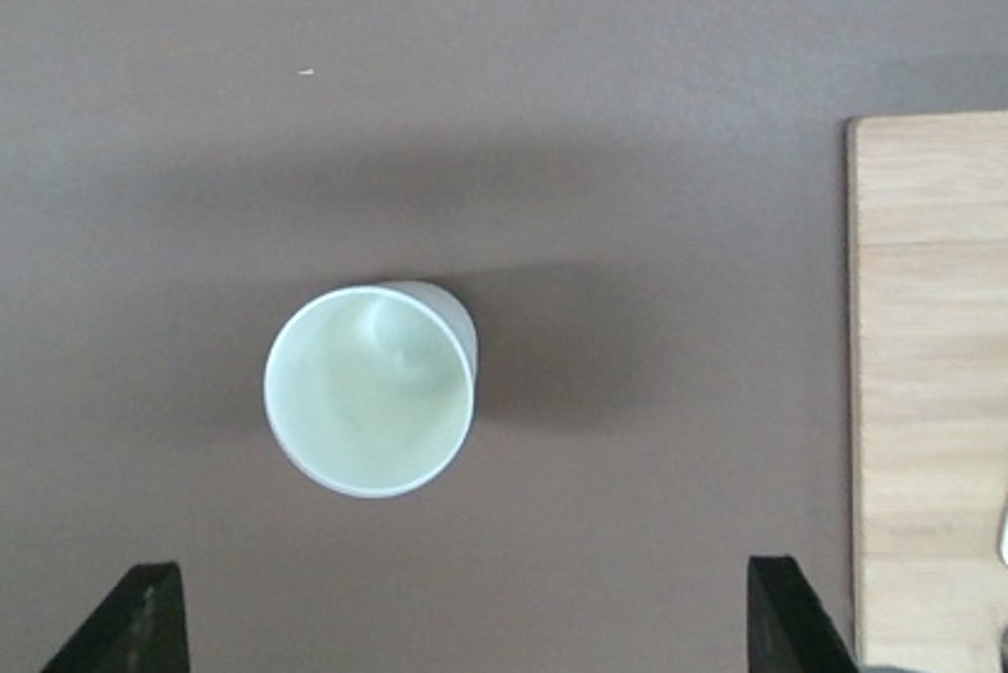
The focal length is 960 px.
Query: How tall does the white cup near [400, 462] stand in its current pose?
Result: 0.073 metres.
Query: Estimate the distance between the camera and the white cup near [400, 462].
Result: 0.361 metres.
